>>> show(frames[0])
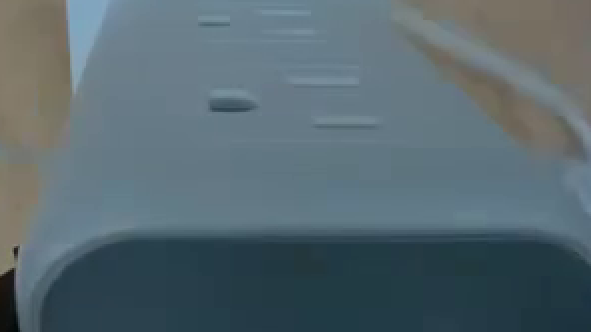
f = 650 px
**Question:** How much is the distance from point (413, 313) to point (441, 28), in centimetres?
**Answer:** 24.6 centimetres

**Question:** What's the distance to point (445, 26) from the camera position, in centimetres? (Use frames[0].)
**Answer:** 29.3 centimetres

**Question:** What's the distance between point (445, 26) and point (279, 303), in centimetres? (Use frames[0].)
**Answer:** 25.2 centimetres

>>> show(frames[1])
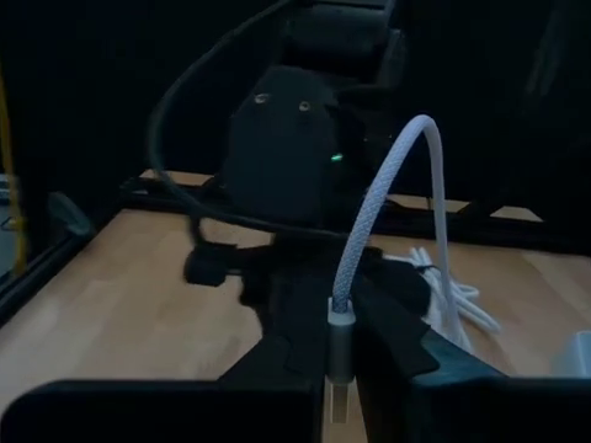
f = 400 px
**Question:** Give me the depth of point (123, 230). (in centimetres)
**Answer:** 53.9 centimetres

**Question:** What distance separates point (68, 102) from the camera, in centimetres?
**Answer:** 118.2 centimetres

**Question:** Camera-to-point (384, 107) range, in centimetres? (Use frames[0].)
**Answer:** 7.9 centimetres

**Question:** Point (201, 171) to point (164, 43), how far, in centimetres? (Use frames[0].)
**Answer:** 4.2 centimetres

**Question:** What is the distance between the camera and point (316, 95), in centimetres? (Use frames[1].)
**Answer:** 19.8 centimetres

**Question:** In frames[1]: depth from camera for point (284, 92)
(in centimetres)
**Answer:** 20.1 centimetres

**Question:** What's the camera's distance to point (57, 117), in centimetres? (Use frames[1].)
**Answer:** 119.9 centimetres

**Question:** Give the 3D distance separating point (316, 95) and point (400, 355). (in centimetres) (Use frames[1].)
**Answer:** 15.8 centimetres

